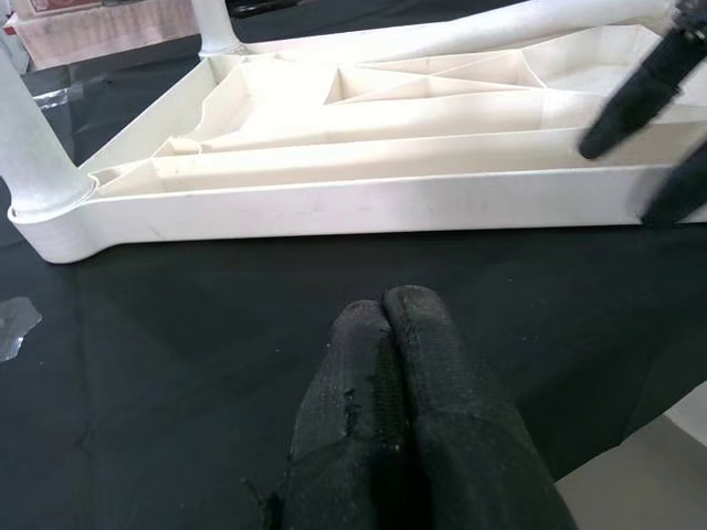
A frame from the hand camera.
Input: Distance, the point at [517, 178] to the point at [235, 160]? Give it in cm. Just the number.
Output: 16
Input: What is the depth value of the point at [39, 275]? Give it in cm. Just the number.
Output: 27
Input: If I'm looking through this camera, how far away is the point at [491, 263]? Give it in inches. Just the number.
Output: 9
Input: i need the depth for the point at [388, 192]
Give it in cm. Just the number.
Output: 23
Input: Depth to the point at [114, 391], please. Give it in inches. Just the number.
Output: 8
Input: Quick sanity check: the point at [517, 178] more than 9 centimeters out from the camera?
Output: Yes
